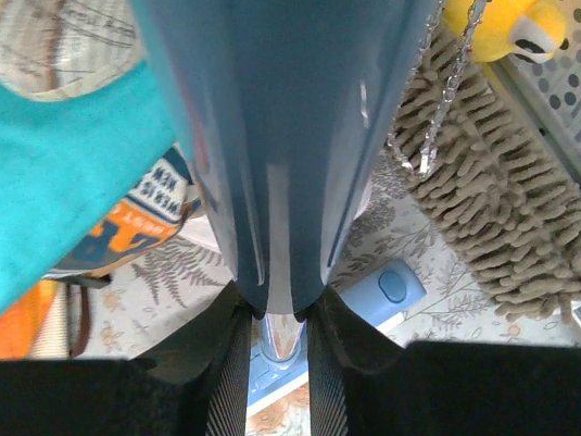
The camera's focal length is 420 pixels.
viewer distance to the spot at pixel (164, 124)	155 mm
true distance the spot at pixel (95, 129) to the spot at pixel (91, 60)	29 mm
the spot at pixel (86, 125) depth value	149 mm
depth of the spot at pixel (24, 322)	357 mm
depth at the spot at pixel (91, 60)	128 mm
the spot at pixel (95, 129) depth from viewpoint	150 mm
